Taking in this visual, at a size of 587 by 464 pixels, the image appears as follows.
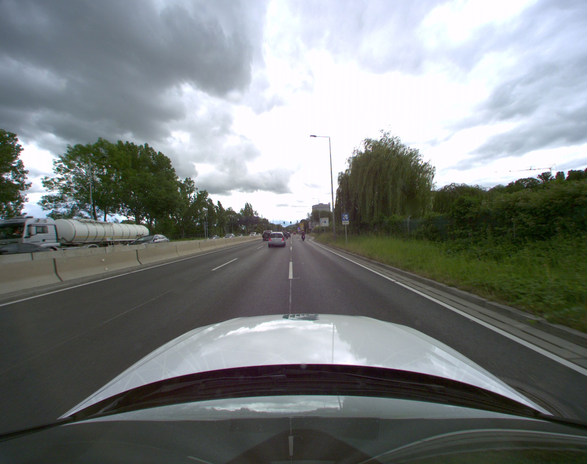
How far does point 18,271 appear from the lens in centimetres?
590

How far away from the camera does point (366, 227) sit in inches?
1005

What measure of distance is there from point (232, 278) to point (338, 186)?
2373cm

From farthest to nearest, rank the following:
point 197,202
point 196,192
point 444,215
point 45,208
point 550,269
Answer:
point 196,192 → point 197,202 → point 45,208 → point 444,215 → point 550,269

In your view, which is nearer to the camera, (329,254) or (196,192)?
(329,254)

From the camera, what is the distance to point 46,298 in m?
5.44

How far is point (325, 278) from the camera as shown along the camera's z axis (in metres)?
7.20

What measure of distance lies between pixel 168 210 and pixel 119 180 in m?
8.34

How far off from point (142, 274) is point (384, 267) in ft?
30.8

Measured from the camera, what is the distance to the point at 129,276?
7.98m

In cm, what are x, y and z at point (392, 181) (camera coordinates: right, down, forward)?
(965, -490, 2237)

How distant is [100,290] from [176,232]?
72.4 m

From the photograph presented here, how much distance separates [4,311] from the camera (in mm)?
4475

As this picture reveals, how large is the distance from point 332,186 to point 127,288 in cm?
1968

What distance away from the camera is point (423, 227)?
13404 mm

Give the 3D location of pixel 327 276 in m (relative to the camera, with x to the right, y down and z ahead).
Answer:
(1.03, 1.55, 7.56)

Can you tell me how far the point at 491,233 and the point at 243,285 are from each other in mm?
10159

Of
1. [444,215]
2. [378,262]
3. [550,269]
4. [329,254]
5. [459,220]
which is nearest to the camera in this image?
[550,269]

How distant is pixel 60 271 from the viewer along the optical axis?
273 inches

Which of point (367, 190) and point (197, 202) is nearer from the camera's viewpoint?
point (367, 190)

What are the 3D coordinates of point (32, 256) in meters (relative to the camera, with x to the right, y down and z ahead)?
(-10.81, 1.04, 8.97)

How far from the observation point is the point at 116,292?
5889 millimetres
